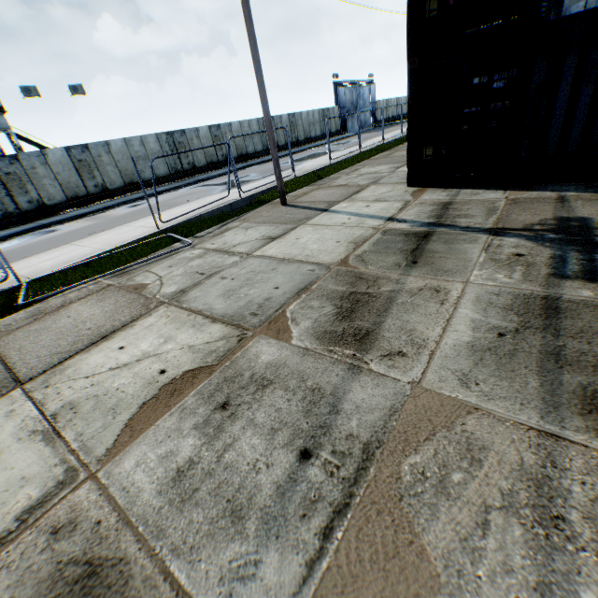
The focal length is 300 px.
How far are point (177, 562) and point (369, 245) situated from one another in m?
4.96

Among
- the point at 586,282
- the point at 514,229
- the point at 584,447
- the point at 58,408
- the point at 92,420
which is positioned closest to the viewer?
the point at 584,447

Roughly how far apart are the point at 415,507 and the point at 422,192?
7883mm

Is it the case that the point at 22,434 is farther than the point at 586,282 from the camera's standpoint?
No

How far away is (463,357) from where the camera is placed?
2785 mm

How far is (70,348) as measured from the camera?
415 cm

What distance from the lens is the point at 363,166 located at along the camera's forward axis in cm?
1370

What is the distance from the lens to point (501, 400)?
2.34 m

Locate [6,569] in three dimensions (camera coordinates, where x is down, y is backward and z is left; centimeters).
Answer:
(173, -191, 188)

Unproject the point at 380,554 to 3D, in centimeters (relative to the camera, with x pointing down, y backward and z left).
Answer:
(142, -166, -45)

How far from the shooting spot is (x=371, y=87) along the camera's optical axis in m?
45.0

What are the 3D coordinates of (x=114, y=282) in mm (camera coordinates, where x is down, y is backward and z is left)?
(-336, -6145, 3792)

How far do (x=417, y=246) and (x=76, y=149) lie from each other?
72.5 feet

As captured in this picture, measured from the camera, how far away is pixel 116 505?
2.14m

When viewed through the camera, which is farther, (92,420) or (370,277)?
(370,277)

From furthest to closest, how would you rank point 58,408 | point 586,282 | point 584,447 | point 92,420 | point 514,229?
point 514,229 > point 586,282 > point 58,408 > point 92,420 > point 584,447

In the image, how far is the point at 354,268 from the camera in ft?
15.7

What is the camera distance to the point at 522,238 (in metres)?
4.67

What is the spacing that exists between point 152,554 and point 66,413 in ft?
6.39

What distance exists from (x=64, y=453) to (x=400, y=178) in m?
10.7

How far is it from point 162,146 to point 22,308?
20.6 m

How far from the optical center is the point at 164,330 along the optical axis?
13.6 feet

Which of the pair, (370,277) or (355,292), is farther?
(370,277)
